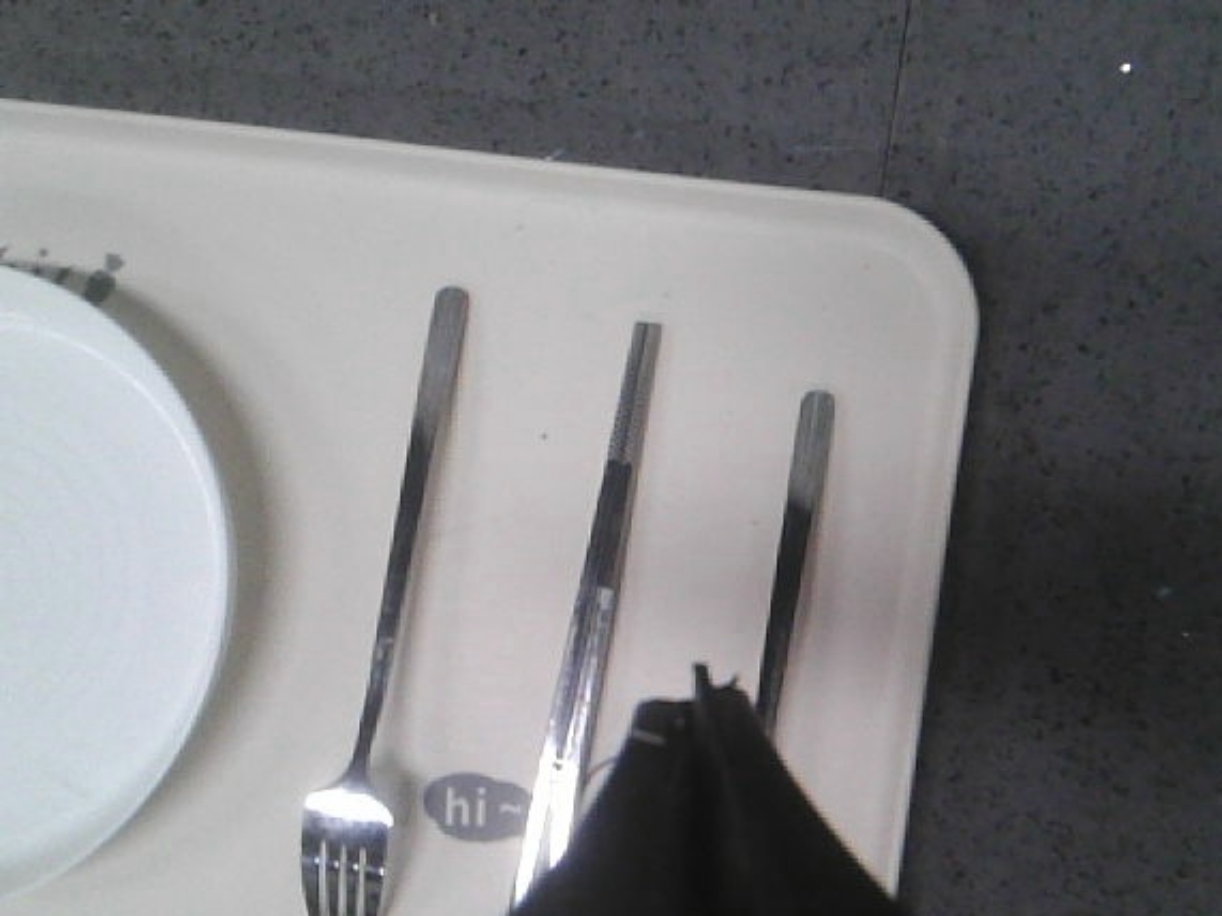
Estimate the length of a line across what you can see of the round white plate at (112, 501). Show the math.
Actual size ≈ 13.8 cm
Edge pixels: (115, 326), (115, 831)
Size in the image = 831 − 326 = 505 px
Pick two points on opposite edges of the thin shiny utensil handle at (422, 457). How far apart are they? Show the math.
Actual size ≈ 13.6 cm
Edge pixels: (363, 766), (455, 287)
Size in the image = √((455 − 363)² + (766 − 287)²) = 488 px
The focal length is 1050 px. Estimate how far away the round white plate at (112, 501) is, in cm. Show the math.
Depth = focal length × actual size / size in the image = 1050 × 13.8 / 505 = 28.7 cm
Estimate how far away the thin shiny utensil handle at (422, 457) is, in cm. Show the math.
Depth = focal length × actual size / size in the image = 1050 × 13.6 / 488 = 29.3 cm
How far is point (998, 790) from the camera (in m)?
0.280
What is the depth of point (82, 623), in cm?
30.2
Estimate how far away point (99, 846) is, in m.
0.284
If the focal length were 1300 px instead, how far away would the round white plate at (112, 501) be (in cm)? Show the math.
Depth = focal length × actual size / size in the image = 1300 × 13.8 / 505 = 35.5 cm
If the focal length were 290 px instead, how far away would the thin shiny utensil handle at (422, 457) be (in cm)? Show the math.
Depth = focal length × actual size / size in the image = 290 × 13.6 / 488 = 8.1 cm
